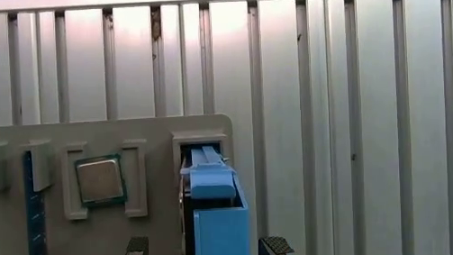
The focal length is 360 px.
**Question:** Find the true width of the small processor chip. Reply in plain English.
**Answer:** Side to side, the width of the small processor chip is about 0.036 m.

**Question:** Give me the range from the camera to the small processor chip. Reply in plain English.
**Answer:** The photo places the small processor chip at a depth of 0.275 m.

